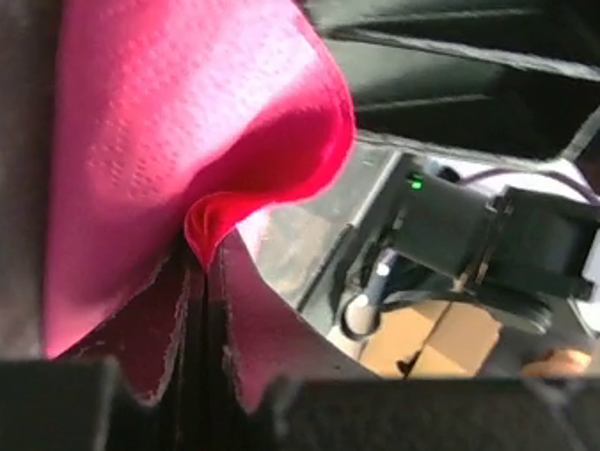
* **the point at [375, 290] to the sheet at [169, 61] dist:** 42.8 centimeters
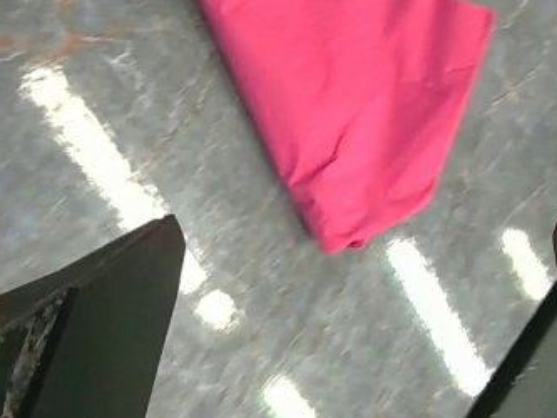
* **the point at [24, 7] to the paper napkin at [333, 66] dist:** 12.6 centimeters
